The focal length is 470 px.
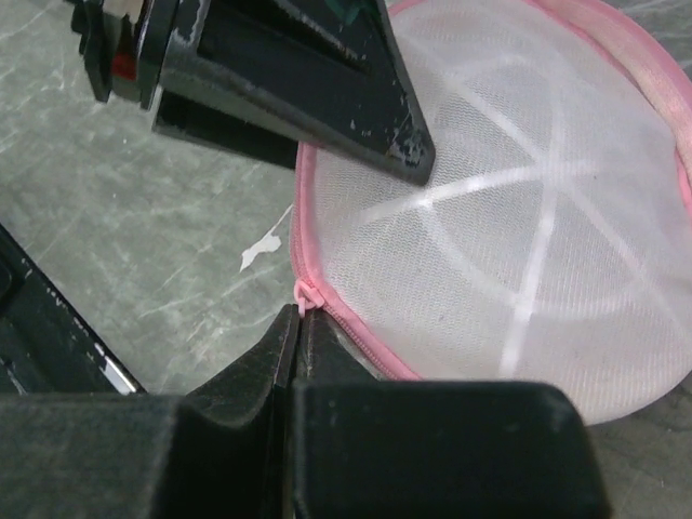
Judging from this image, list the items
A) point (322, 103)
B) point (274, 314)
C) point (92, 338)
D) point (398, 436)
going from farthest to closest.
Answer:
point (92, 338)
point (274, 314)
point (322, 103)
point (398, 436)

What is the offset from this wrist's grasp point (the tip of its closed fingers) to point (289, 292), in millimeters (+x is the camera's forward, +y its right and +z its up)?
(148, -24, -3)

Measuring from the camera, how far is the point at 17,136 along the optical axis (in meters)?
0.384

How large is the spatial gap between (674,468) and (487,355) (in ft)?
0.548

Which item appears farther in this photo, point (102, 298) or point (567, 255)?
point (102, 298)

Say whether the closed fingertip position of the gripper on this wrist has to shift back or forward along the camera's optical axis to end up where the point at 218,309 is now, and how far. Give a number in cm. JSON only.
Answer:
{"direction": "forward", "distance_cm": 15.6}

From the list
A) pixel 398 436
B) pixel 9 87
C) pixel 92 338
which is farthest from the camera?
pixel 9 87

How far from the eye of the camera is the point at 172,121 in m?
0.157

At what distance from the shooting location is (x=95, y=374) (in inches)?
12.42

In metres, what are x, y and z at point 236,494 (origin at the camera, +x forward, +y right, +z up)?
(0.053, -0.013, -0.027)

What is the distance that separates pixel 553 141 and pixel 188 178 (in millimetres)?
258

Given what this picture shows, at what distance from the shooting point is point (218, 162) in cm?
33.0

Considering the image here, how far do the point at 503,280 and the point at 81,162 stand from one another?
1.146ft

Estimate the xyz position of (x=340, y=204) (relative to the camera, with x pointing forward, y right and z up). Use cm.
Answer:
(14.6, -0.2, 1.7)

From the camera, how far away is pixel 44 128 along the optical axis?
0.379 m

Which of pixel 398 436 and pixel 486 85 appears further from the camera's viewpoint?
pixel 486 85

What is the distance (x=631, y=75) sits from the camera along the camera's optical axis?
17.2 centimetres

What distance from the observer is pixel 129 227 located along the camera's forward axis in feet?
1.105

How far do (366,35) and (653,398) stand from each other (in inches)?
5.41

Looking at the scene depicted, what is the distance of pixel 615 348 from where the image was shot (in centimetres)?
14.4

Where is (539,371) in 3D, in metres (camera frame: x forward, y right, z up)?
(0.139, 0.056, -0.033)

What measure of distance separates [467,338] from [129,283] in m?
0.268

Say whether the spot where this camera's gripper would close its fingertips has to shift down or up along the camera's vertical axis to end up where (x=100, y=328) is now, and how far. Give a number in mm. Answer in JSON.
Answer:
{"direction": "down", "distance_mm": 31}

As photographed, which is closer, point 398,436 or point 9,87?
point 398,436

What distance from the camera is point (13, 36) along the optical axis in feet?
1.355

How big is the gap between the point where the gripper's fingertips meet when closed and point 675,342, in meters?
0.115

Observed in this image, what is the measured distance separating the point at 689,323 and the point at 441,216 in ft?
0.285
